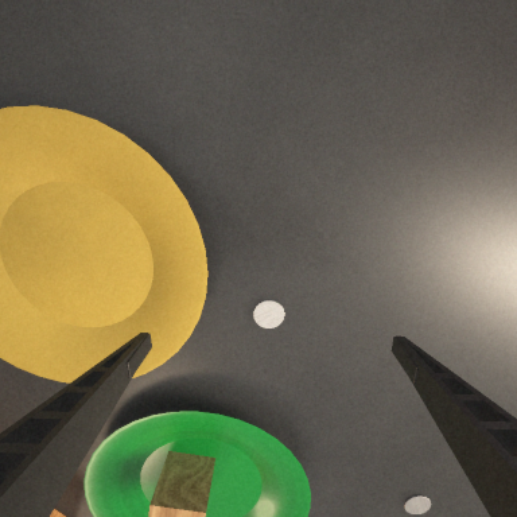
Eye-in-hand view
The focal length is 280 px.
> Please find the distance between the coin seen at x=268, y=314 and the gripper's fingertips.
6.9cm.
> wrist view, fingers at the coin seen at x=418, y=504, up or down?
Direction: down.
> up/down in my cam frame to face the block seen at x=183, y=486
Down, in its own frame.
> Can you confirm the jaws are lined up with the spot at x=93, y=256 to within 5cm?
No
> State whether the plate seen at x=58, y=241 appears left or right of the gripper.
Left, I think.
> Hey, is the hand aimed at the spot at x=391, y=115 to within about 5cm?
No
> If you want to line up with the plate seen at x=238, y=474, is it a left or a right move?
Left, judging by the image.
